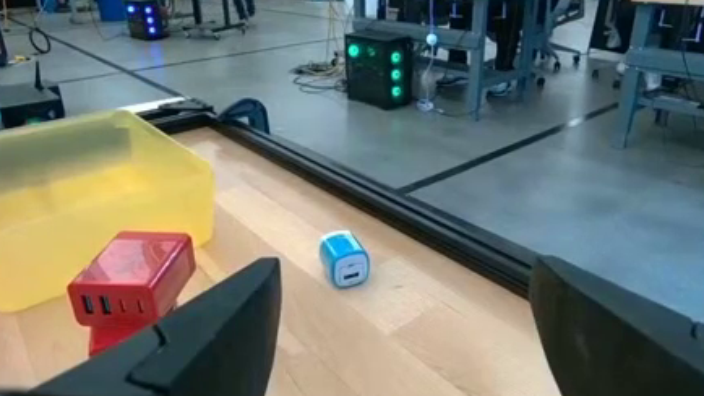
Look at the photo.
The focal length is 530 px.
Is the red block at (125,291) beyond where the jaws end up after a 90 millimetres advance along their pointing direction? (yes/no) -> yes
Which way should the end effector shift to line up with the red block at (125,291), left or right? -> left
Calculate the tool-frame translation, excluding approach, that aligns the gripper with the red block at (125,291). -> 130 millimetres left, then 84 millimetres down
